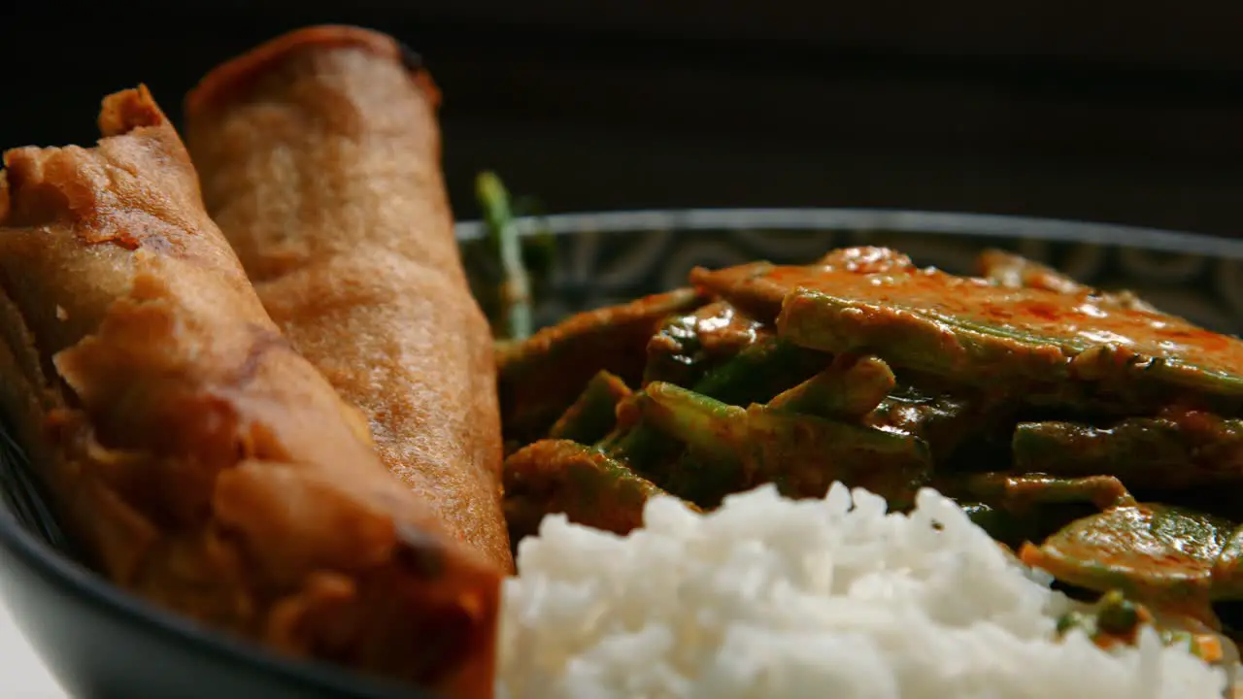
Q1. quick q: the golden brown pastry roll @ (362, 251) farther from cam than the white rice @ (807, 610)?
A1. Yes

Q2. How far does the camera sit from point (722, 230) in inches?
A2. 13.7

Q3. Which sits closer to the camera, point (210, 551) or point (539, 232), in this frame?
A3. point (210, 551)

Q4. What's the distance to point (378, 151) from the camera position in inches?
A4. 10.9

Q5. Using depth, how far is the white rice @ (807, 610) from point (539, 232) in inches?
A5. 6.4

